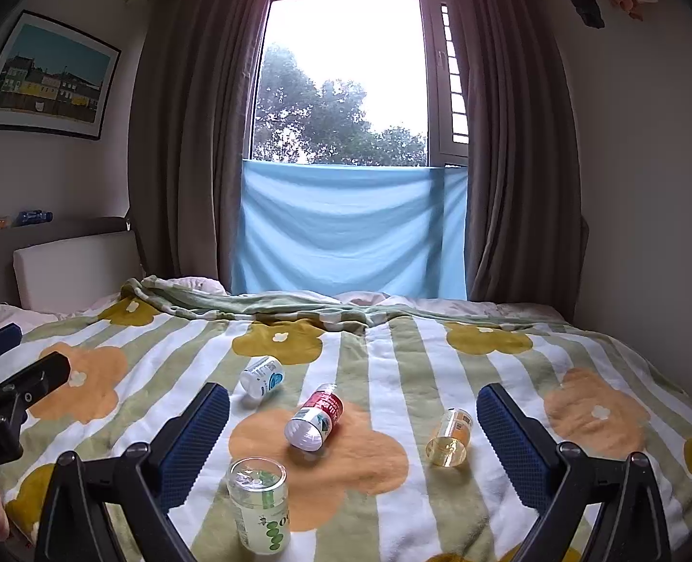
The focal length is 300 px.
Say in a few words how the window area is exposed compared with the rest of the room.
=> Brighter, with the sky blown out
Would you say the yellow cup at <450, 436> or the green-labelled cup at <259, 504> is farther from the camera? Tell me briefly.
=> The yellow cup is more distant.
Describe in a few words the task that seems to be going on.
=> Picking up containers from a bed
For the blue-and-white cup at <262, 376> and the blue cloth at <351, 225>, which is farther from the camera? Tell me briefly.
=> That would be the blue cloth.
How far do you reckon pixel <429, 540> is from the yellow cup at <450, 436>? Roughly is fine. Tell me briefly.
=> 15 centimeters or so.
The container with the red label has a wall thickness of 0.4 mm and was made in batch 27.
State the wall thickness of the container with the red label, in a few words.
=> 0.4 mm
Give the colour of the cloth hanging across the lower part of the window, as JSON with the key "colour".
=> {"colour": "light blue"}
